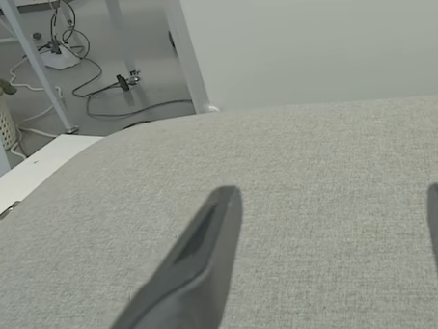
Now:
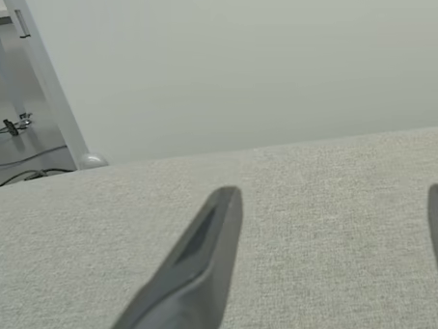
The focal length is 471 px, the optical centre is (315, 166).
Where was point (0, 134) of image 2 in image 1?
[113, 88]
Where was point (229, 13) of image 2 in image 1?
out of view
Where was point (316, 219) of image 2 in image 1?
out of view
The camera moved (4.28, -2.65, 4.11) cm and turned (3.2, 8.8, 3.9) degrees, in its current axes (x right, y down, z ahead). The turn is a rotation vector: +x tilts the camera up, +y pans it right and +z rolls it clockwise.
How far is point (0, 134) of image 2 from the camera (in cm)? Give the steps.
Same point in image 1: (113, 88)
Lens distortion: too large to triangulate
Estimated depth ≈ 149.1 cm
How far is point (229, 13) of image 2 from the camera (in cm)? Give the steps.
Same point in image 1: out of view, so can't triangulate
Estimated depth ≈ 57.7 cm
